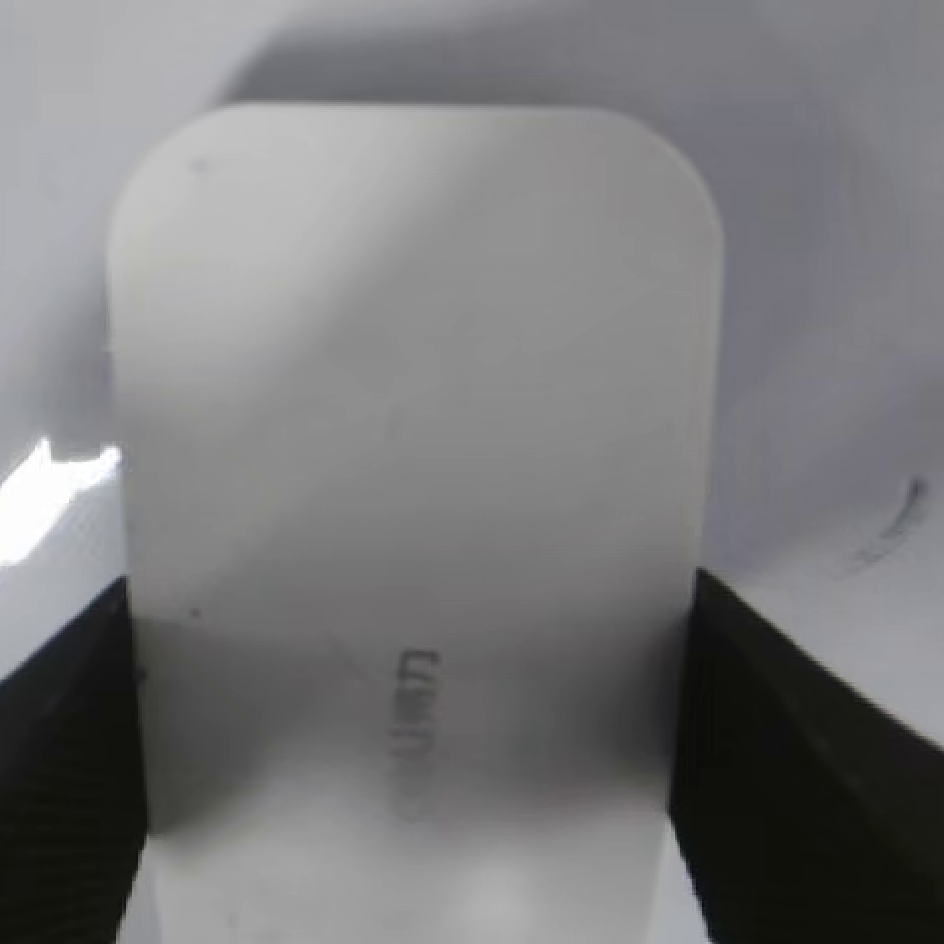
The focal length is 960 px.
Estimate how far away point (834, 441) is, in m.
0.143
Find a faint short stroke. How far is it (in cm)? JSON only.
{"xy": [903, 520], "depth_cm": 14.6}
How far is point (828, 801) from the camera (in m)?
0.073
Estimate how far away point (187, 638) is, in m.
0.107
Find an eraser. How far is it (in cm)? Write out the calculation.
Location: (415, 354)
Endpoints: (126, 524), (701, 524)
Apparent size = 701 - 126 = 575 px
Actual size ≈ 6.2 cm
Distance = focal length * actual size / apparent size = 960 * 6.2 / 575 = 10.4 cm
